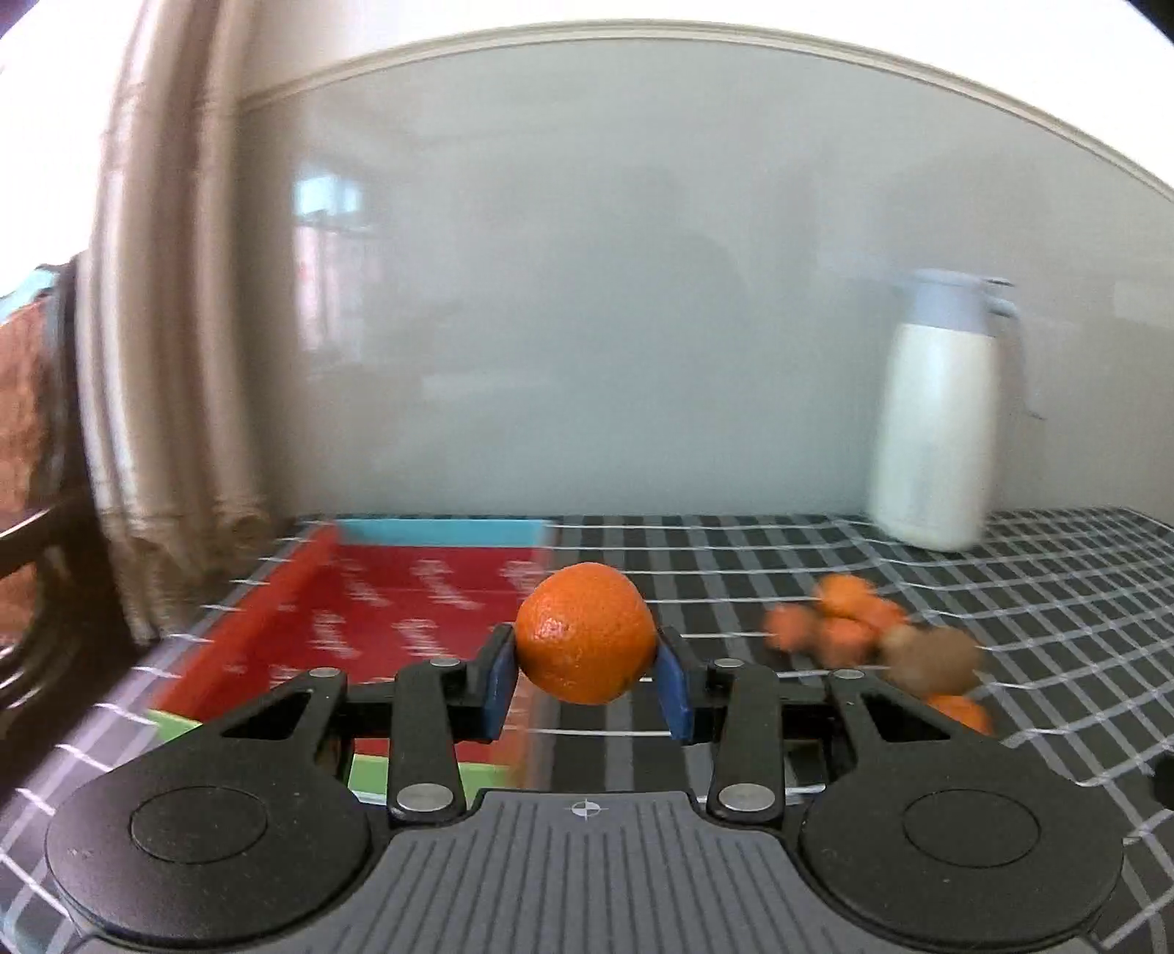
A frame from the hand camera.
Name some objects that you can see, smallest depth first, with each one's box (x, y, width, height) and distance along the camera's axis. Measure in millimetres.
- brown round fruit: [881, 627, 101, 71]; 241 mm
- red box: [156, 520, 394, 246]; 375 mm
- white thermos jug: [869, 270, 149, 281]; 423 mm

